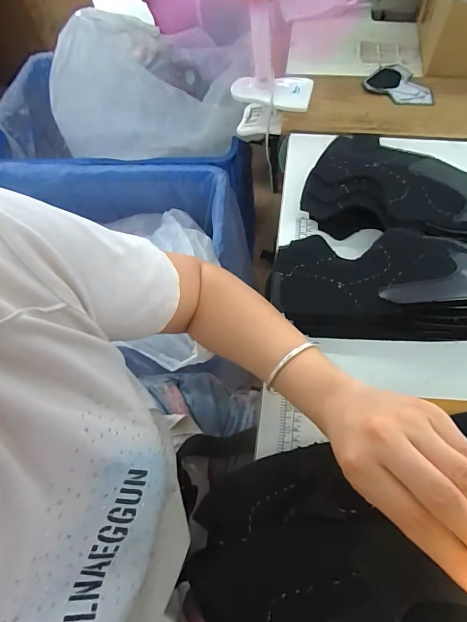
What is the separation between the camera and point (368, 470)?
0.21 meters

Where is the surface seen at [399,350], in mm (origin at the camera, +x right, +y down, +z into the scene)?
(198, 46, 437)

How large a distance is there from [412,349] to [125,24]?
105.4 cm

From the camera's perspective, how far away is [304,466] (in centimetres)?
37.5

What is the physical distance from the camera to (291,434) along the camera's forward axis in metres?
0.41

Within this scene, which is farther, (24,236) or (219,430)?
(219,430)

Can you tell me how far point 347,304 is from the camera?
42.4 cm

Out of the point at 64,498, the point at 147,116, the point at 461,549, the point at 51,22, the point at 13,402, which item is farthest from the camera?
the point at 51,22

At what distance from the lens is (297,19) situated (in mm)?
785

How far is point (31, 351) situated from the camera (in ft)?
0.76

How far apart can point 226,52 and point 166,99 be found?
33.5 cm

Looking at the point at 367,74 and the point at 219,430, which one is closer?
the point at 219,430

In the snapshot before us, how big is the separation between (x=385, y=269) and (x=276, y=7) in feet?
2.35

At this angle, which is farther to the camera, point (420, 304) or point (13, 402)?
point (420, 304)

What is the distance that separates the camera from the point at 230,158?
35.11 inches

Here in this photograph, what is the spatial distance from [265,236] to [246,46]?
0.67m

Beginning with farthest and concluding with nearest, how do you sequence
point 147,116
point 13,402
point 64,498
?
point 147,116, point 64,498, point 13,402

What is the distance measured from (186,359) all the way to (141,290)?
1.047 ft

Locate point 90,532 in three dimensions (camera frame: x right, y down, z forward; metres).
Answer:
(-0.096, 0.151, 0.276)

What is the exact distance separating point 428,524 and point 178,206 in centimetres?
86.1

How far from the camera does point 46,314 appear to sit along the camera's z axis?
0.24 metres

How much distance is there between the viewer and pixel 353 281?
1.398 ft

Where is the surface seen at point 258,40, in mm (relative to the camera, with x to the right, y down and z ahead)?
(40, -424, 583)
